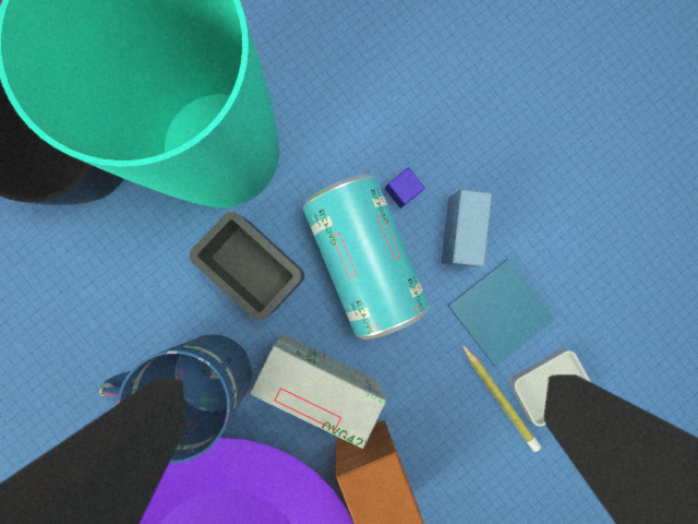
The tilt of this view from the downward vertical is 3 degrees.
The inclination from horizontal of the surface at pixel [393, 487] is 0 degrees.
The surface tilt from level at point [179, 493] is 18 degrees.
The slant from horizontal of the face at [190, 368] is 0 degrees.
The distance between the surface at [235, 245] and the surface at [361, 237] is 0.124 metres.
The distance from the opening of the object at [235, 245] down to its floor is 0.040 metres.
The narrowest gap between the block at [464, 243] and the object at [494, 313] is 0.016 metres.
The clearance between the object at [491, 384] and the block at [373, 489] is 0.093 metres.
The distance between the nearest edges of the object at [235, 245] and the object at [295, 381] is 0.021 metres.
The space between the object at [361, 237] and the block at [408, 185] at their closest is 0.011 metres.
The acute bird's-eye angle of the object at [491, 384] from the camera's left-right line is 54 degrees.
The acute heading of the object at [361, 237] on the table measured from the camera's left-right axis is 67 degrees.
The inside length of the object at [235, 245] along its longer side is 0.067 metres.
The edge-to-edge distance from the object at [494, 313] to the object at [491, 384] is 0.008 metres.
